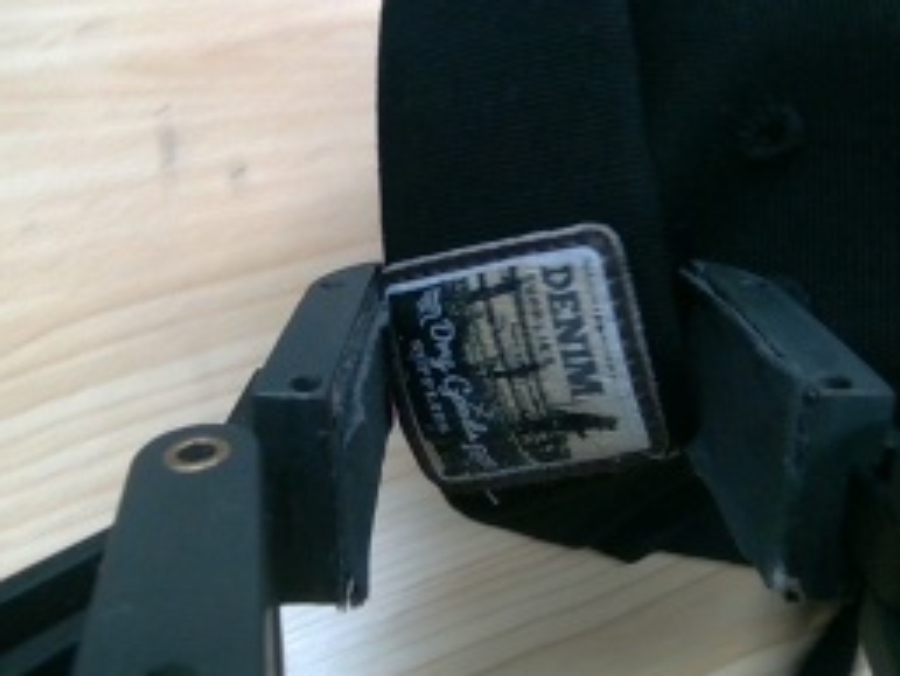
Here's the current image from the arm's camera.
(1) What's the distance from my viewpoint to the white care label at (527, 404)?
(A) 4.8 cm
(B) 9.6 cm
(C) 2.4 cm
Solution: (B) 9.6 cm
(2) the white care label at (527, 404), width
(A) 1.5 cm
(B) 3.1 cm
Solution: (B) 3.1 cm
